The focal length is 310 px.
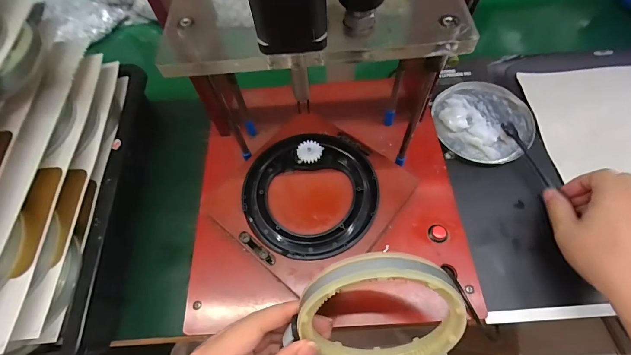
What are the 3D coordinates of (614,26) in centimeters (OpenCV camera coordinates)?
(52.7, -26.7, 55.3)

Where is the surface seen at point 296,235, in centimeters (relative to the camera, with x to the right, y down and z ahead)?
(-1.8, 5.5, 29.8)

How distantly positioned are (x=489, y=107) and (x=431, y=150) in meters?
0.147

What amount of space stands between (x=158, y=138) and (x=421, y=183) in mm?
346

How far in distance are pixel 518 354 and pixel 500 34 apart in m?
0.745

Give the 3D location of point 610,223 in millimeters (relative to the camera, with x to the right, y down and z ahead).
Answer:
(269, 42, 286)

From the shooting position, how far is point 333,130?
353 mm

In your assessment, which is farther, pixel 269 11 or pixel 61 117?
pixel 61 117

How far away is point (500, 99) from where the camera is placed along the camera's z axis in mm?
443

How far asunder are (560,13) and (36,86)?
0.931 meters

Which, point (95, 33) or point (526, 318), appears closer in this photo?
point (526, 318)

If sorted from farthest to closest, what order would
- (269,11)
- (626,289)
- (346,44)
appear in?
1. (626,289)
2. (346,44)
3. (269,11)

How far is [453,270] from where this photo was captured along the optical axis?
1.001ft

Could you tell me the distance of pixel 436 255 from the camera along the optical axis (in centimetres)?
31.1

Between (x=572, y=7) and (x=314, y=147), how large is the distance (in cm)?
72.3

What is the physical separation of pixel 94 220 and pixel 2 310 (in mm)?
103

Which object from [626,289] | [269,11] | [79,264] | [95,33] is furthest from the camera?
[95,33]

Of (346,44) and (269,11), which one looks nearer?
(269,11)

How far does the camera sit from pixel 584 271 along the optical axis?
11.51 inches

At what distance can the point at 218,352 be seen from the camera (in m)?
0.228

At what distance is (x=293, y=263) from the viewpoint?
28.4cm

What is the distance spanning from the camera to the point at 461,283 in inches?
11.70

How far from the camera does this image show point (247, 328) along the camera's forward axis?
24.1 cm
